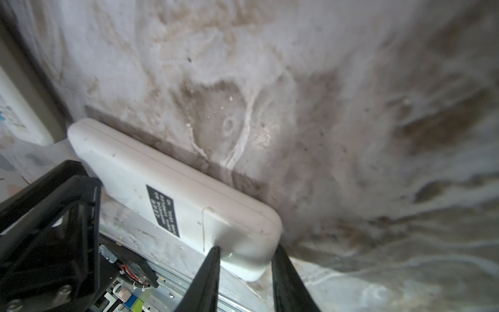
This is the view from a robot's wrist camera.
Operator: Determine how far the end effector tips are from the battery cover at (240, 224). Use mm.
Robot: About 30 mm.
